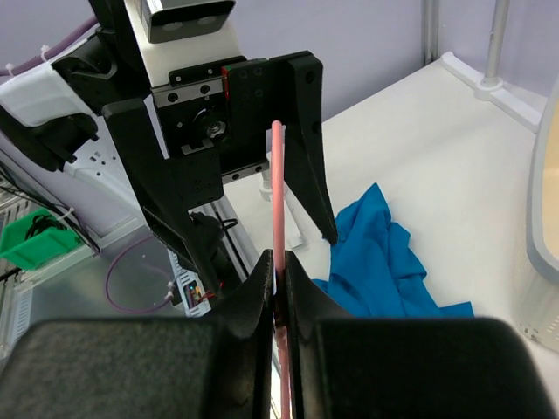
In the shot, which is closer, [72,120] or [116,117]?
[116,117]

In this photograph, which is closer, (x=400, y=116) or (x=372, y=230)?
(x=372, y=230)

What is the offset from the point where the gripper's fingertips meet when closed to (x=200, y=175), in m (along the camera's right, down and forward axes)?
(-0.057, -0.047, 0.094)

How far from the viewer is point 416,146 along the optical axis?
2.438 ft

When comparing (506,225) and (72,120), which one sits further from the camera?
(506,225)

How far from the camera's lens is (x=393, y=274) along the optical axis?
0.525 metres

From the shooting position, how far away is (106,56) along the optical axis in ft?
0.920

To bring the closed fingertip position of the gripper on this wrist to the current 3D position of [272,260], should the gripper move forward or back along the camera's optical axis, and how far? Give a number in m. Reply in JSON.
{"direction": "back", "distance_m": 0.020}

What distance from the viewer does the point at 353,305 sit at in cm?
49.9

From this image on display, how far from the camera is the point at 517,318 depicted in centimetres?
44.7

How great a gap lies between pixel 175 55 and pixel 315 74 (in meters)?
0.084

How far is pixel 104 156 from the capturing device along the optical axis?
0.504 metres

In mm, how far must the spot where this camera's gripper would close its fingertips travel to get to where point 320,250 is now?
496

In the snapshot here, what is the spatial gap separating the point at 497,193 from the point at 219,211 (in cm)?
56.2

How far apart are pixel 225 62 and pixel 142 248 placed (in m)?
0.663

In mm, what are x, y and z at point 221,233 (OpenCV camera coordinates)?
(-106, 35, 589)

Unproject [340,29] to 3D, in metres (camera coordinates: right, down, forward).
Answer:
(0.136, -0.437, 0.805)

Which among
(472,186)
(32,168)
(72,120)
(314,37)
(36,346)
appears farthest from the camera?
(314,37)

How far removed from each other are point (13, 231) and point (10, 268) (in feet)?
0.308

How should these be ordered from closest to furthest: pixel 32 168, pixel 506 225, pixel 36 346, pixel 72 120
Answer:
pixel 36 346 → pixel 72 120 → pixel 506 225 → pixel 32 168

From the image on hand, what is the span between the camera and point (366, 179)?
72.3 cm

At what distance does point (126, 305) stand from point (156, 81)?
60.5 centimetres

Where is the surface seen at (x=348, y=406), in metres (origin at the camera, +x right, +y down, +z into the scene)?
(0.005, 0.016, 0.028)

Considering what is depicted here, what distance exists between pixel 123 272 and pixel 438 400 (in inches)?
32.10

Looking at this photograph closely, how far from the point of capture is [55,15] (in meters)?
0.573

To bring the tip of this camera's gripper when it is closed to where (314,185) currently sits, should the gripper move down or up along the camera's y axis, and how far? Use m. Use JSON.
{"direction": "up", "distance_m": 0.038}

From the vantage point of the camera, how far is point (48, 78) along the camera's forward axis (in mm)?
339
